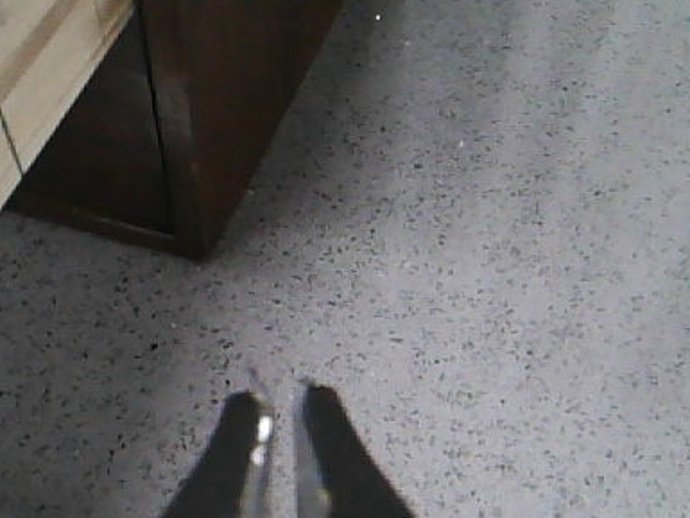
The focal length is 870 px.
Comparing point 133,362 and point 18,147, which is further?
point 133,362

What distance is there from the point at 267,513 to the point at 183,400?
0.210 m

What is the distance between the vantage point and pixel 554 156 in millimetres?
380

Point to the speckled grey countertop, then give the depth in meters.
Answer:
(563, 255), 0.345 meters

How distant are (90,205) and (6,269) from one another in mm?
41

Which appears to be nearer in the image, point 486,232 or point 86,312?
point 86,312

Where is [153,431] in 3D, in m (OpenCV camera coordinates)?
(-0.064, 0.057, 0.292)

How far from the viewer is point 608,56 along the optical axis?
424 mm

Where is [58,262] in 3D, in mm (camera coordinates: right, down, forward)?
(-111, 1, 333)

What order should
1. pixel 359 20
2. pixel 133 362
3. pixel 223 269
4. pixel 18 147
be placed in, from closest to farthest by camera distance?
1. pixel 18 147
2. pixel 133 362
3. pixel 223 269
4. pixel 359 20

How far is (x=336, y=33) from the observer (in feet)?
1.408

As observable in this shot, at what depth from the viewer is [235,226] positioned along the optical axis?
347 mm

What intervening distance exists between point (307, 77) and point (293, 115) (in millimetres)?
27

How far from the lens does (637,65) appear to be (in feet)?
1.378

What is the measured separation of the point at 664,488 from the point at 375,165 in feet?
0.537

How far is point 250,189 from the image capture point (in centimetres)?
36.1

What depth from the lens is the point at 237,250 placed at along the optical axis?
34.0 cm

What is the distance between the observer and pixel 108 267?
33.2cm
